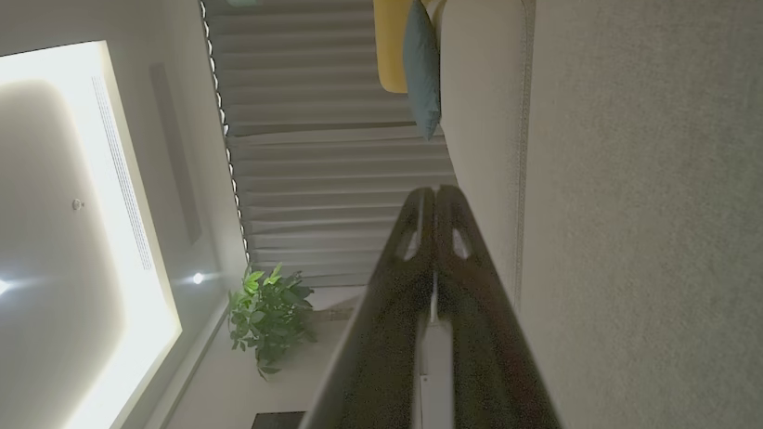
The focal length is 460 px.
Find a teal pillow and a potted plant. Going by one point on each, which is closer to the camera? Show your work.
Teal pillow: pixel (420, 47), depth ≈ 177.6 cm
Potted plant: pixel (267, 305), depth ≈ 352.6 cm
Depths: 177.6 < 352.6
Closer: teal pillow
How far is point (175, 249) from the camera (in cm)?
365.6
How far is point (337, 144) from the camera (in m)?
4.005
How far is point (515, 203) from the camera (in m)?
0.690
